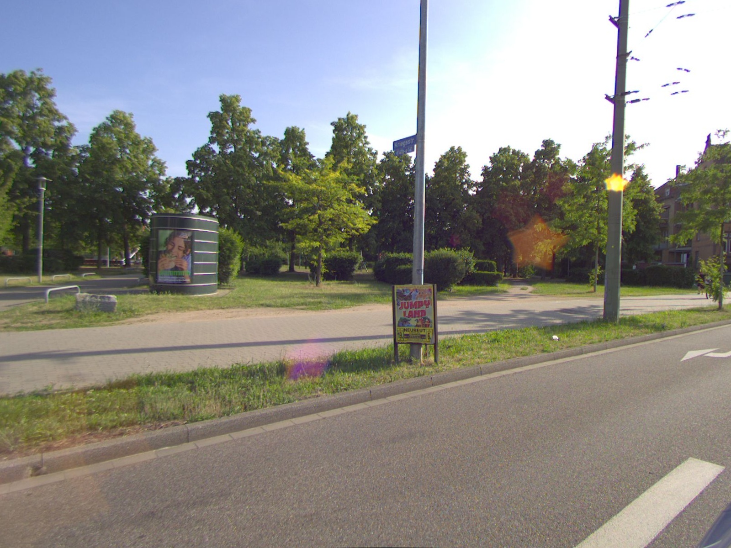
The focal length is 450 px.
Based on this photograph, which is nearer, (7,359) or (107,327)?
(7,359)

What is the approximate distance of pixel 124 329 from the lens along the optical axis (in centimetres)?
851

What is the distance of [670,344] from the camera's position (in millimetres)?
9279

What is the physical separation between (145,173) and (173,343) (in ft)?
123

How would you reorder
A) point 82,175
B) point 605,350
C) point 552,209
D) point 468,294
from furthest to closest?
point 552,209
point 82,175
point 468,294
point 605,350

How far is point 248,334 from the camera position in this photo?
28.1 feet

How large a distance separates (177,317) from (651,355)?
31.6 feet

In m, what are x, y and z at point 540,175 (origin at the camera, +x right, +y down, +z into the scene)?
(16.41, -8.88, 41.49)

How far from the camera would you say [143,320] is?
32.1ft

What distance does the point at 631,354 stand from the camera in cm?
809

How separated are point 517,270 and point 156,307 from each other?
43.5 meters

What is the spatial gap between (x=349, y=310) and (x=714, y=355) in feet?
27.0

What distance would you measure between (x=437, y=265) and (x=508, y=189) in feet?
64.2

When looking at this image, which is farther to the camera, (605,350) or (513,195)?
(513,195)

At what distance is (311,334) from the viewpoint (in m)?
8.76

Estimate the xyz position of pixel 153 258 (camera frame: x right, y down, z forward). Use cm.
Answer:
(-711, -50, 1568)

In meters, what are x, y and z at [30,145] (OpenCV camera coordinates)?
(-23.94, -8.85, 33.71)

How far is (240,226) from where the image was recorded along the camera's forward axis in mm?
35354

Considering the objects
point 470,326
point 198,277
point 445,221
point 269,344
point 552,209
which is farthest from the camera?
point 552,209

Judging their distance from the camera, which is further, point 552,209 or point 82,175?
point 552,209

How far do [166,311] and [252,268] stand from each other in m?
23.1

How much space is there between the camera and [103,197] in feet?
108

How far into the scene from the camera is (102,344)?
23.9 feet
